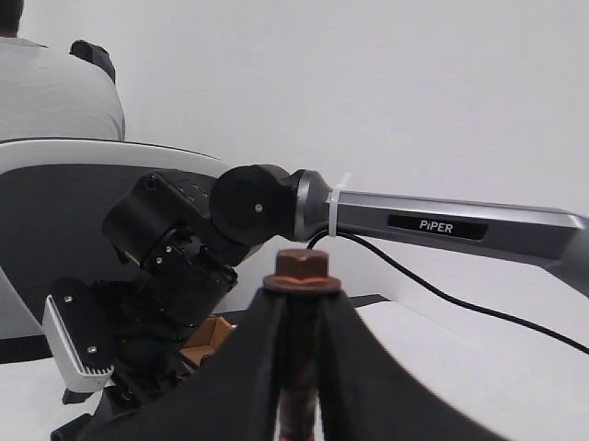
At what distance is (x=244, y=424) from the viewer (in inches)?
2.41

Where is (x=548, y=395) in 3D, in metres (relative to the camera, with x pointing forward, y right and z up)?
(0.672, 0.372, -0.286)

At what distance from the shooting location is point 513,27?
731 mm

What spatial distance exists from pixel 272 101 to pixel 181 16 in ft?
1.50

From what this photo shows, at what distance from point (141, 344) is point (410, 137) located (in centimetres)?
66.9

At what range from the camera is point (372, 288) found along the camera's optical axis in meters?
1.01

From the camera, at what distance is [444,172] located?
0.83 metres

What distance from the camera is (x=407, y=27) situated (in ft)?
2.82

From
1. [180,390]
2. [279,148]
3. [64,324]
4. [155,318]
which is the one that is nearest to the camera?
[180,390]

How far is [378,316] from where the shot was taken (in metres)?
0.85

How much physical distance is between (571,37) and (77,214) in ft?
2.47

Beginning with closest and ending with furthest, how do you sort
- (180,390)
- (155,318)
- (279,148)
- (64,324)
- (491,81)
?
(180,390) < (64,324) < (155,318) < (491,81) < (279,148)

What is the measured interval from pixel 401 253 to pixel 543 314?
28.2cm

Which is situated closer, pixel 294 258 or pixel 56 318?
pixel 294 258

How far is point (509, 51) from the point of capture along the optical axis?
73.8 cm

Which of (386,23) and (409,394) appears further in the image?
(386,23)

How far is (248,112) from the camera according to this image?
3.772ft

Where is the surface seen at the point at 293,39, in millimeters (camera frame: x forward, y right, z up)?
(1046, -5, 370)

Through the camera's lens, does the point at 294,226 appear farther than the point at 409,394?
Yes

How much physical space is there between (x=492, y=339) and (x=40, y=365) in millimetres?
701

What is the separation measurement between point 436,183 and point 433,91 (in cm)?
16.9

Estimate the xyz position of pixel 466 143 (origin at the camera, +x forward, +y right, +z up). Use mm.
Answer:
(799, 299, 100)

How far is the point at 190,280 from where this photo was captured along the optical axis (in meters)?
0.35
